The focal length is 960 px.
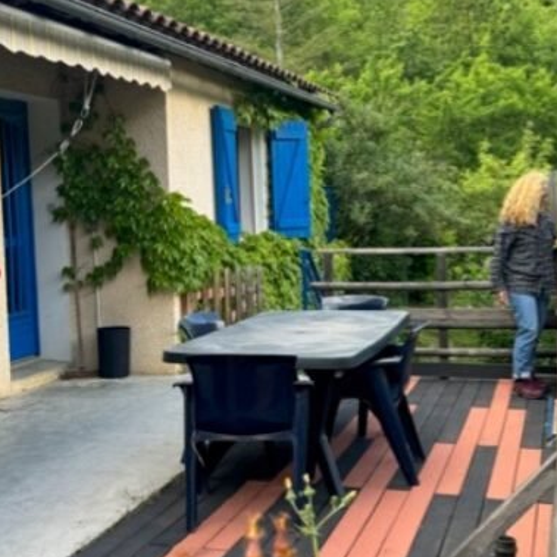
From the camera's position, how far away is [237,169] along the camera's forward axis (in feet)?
32.8

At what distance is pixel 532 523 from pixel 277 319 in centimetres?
236

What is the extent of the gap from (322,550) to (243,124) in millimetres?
6534

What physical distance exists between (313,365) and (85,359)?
413 cm

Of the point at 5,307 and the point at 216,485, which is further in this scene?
the point at 5,307

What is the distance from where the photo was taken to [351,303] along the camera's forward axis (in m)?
7.00

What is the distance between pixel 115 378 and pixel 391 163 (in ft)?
28.4

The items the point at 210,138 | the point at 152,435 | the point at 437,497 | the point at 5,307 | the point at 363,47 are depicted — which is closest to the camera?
the point at 437,497

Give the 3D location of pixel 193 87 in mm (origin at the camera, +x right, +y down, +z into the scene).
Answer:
(-759, -1701, 8561)

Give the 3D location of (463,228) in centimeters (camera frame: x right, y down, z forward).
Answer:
(305, -82, 1588)

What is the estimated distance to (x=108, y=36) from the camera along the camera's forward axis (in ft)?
20.5

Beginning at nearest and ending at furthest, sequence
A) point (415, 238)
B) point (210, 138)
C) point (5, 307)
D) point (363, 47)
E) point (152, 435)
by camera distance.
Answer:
1. point (152, 435)
2. point (5, 307)
3. point (210, 138)
4. point (415, 238)
5. point (363, 47)

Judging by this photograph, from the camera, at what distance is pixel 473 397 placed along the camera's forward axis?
721cm

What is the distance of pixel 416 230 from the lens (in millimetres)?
15295

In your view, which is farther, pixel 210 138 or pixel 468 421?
pixel 210 138

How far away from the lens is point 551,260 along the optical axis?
6906 millimetres

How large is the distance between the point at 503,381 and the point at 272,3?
72.6 ft

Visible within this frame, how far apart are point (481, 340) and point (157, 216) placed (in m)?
4.02

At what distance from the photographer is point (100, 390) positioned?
7.39 meters

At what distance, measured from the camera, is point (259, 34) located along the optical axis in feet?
91.9

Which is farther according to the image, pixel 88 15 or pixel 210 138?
pixel 210 138

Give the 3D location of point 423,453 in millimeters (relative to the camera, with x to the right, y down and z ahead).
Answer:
(825, 992, 5468)

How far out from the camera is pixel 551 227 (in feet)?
22.5
